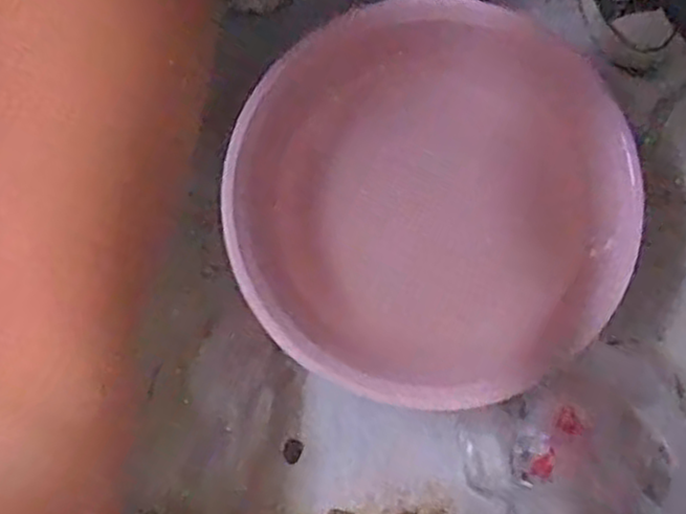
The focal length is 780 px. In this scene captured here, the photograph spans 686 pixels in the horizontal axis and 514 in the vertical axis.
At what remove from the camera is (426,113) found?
2.649 feet

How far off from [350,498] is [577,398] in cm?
23.8

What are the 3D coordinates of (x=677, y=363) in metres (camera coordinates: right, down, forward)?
(0.329, 0.105, 0.738)

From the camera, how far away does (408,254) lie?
77.1 centimetres

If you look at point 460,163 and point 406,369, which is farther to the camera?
point 460,163

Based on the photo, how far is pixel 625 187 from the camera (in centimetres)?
72.6

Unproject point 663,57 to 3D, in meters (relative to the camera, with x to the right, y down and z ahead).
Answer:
(0.336, -0.209, 0.766)

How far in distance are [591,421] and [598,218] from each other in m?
0.19

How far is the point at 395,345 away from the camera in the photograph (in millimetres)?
728

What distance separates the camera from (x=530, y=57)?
2.611ft

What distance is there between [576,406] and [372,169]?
309 mm

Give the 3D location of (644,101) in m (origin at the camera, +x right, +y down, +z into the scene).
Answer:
(0.315, -0.162, 0.770)

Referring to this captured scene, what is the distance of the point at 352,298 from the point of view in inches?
29.65

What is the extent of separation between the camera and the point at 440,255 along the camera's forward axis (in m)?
0.77

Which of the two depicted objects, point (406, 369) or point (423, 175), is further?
point (423, 175)

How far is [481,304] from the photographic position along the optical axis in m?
0.74

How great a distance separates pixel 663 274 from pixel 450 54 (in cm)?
31.8

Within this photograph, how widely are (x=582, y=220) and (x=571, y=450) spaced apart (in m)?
0.22

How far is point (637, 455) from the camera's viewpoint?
71.0 centimetres

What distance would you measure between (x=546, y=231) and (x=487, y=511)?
271 millimetres
